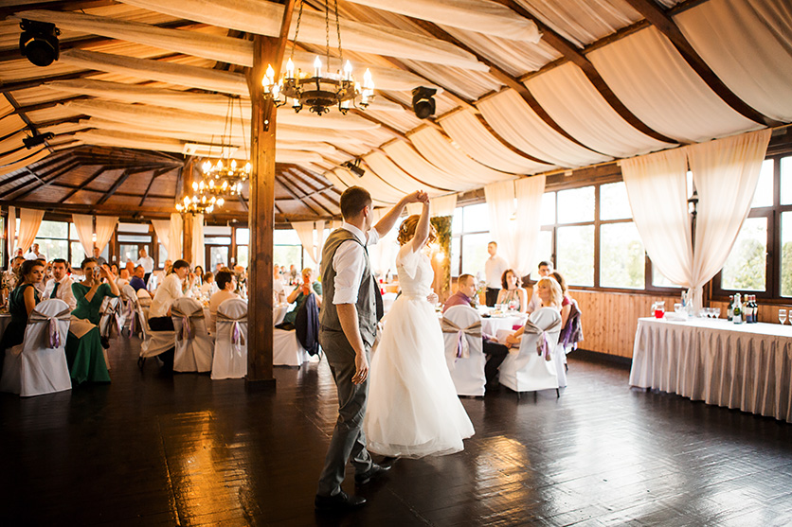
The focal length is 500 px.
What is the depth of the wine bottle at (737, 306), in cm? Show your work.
Opposite edges: (737, 292), (737, 323)
Physical size ≈ 35.3 cm
Size in the image = 323 - 292 = 31 px
Depth = focal length · physical size / size in the image = 500 · 35.3 / 31 = 569.4 cm
